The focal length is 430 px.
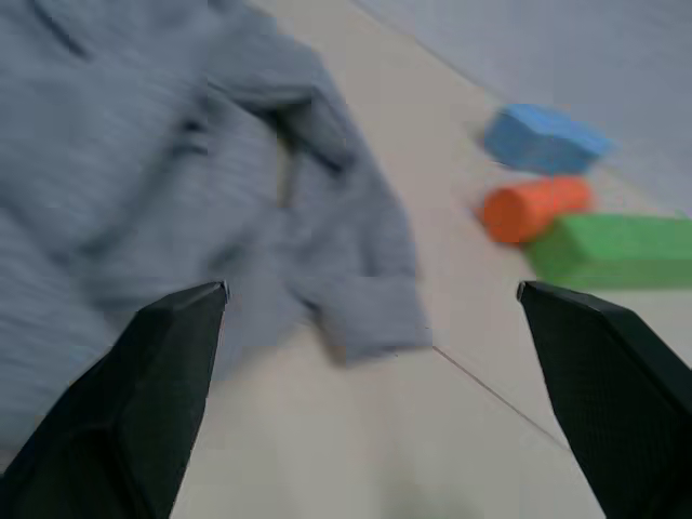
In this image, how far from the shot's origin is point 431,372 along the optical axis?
225 mm

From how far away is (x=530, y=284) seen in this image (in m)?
0.101

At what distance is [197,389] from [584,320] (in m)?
0.076

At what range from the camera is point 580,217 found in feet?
1.020

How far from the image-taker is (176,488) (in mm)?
75

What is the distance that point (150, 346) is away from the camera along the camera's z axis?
67 mm

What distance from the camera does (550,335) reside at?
91mm

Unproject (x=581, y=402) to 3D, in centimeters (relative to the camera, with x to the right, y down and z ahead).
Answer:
(4.5, 2.7, 7.9)

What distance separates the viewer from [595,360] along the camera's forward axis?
0.075m

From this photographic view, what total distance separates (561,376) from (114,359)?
83 mm

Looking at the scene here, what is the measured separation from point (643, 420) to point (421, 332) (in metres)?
0.156

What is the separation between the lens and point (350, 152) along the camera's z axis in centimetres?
25.0

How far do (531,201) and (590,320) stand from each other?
0.791 ft

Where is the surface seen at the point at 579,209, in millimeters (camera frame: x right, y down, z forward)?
(186, -39, 331)

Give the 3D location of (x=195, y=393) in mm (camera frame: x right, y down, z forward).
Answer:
(-29, 27, 84)

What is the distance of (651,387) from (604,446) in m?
0.017

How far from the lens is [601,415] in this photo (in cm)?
7.3
